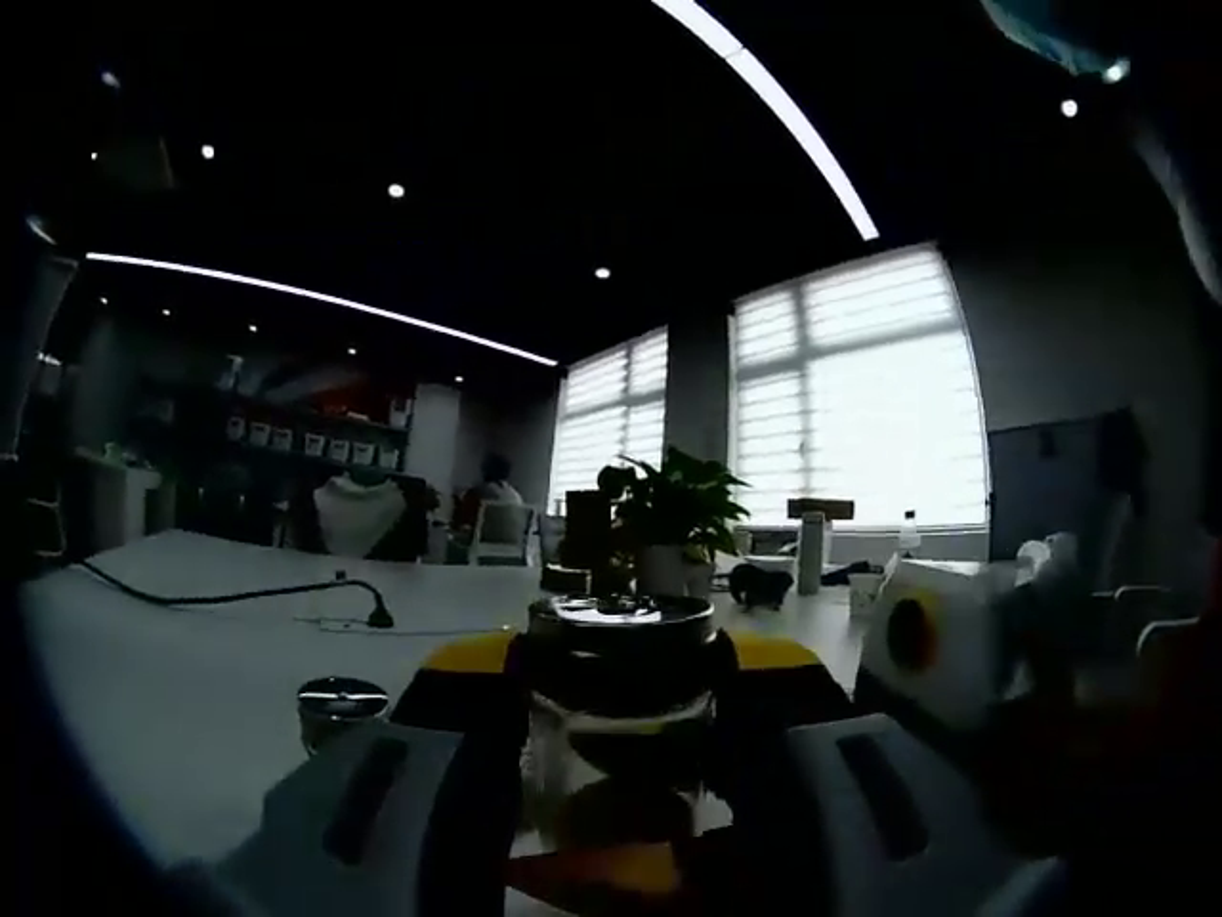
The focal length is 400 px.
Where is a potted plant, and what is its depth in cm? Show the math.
Pixel: (676, 511)
Endpoints: (614, 537), (745, 510)
Size in pixels = √((745 - 614)² + (537 - 510)²) = 134 px
Actual size ≈ 31.6 cm
Distance = focal length × actual size / size in pixels = 400 × 31.6 / 134 = 94.3 cm
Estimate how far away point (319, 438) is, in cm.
375.3
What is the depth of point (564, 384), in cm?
457.5
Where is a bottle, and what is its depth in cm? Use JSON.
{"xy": [909, 539], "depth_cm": 82.6}
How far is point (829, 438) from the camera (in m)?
2.217
